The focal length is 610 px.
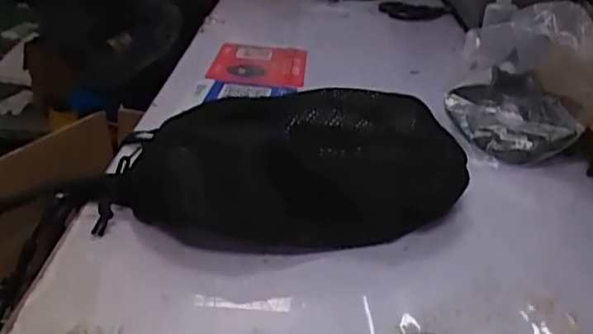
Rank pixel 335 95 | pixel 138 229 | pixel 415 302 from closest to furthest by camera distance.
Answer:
pixel 415 302
pixel 138 229
pixel 335 95

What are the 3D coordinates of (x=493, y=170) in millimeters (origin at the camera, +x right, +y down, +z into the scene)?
(182, 3, 563)

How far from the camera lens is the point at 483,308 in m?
0.391

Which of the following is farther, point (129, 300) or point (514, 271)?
point (514, 271)

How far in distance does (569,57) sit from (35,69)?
76.17 inches

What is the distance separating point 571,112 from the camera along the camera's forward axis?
1.895 ft

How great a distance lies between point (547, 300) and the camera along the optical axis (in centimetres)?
40.3

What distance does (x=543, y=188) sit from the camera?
0.547 meters

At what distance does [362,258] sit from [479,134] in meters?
0.210

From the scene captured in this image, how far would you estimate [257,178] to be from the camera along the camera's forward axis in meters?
0.436

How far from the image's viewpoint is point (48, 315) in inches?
13.94

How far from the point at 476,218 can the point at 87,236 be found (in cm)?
29.4

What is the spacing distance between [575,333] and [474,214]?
13.1 cm

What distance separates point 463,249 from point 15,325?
11.70 inches

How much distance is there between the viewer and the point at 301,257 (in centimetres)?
43.0

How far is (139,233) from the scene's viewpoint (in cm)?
44.0

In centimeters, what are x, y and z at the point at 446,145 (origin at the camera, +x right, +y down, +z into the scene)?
(11.8, -1.7, 48.1)

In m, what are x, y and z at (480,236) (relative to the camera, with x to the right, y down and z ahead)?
(0.140, 0.053, 0.462)

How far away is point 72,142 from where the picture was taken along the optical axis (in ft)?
4.376

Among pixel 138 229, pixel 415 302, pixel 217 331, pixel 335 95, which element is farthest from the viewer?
pixel 335 95

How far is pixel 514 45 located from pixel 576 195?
241 mm

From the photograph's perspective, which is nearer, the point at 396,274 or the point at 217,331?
the point at 217,331

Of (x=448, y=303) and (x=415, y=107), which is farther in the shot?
(x=415, y=107)
